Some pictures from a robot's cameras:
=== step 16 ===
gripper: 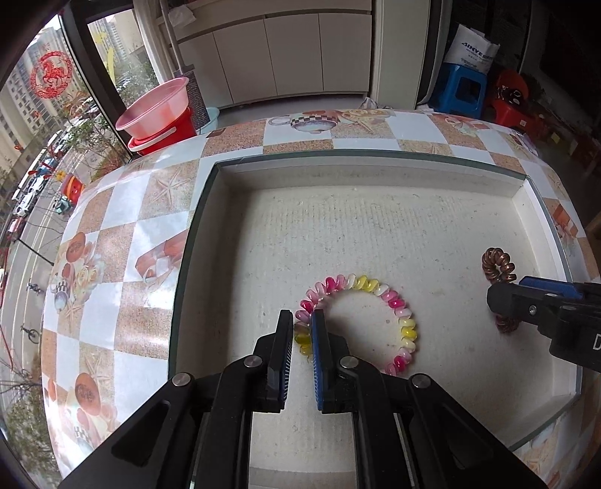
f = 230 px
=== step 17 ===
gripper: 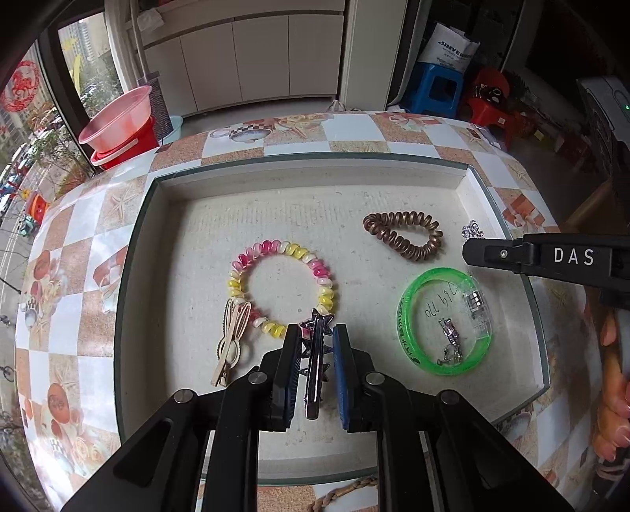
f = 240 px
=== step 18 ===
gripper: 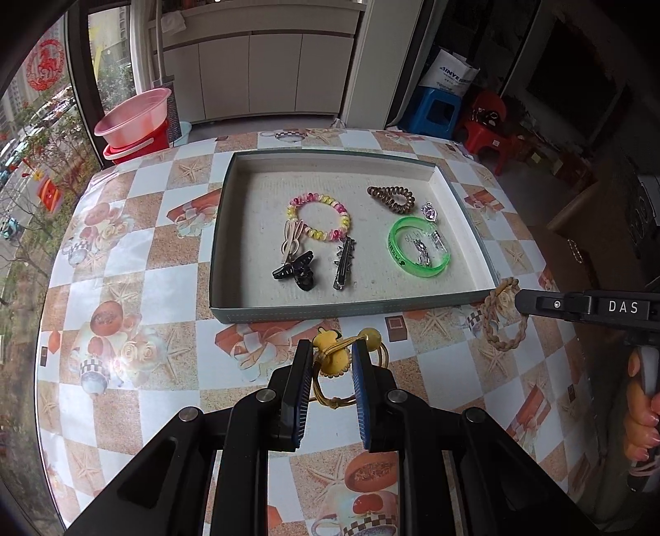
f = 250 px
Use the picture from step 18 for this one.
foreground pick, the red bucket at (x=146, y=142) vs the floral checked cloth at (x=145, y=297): the floral checked cloth
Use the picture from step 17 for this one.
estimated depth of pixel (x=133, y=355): 12 centimeters
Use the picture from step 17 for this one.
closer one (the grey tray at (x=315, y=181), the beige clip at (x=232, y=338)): the beige clip
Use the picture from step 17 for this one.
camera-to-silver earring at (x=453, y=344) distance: 14 centimeters
